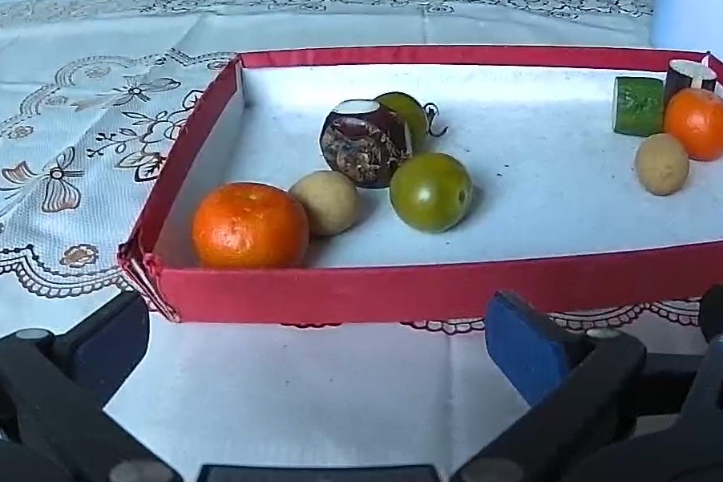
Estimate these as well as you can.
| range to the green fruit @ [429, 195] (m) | 0.244 |
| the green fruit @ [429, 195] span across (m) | 0.034 |
